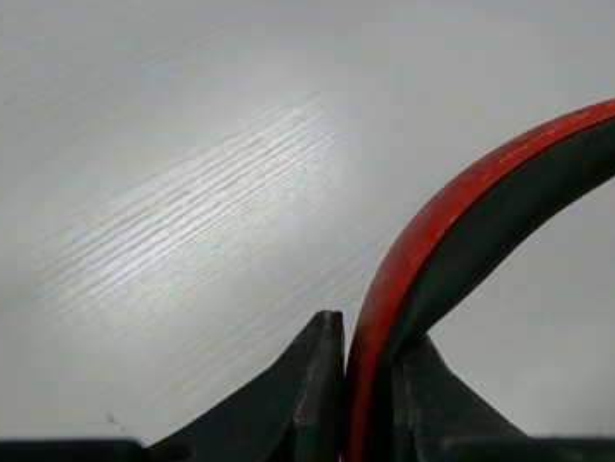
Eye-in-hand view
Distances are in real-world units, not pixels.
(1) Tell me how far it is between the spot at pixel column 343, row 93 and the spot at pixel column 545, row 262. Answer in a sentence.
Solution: As the crow flies, the spot at pixel column 343, row 93 to the spot at pixel column 545, row 262 is 16.2 cm.
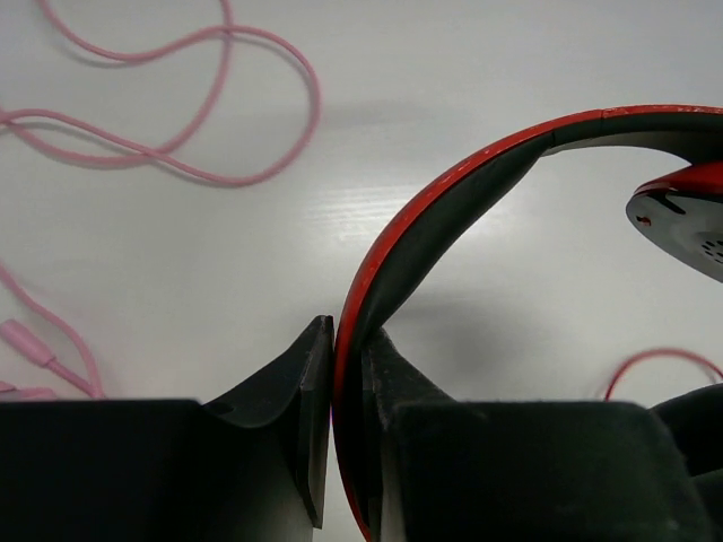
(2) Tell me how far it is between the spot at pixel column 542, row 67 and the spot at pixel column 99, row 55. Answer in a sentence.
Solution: As the crow flies, the spot at pixel column 542, row 67 to the spot at pixel column 99, row 55 is 30.0 cm.
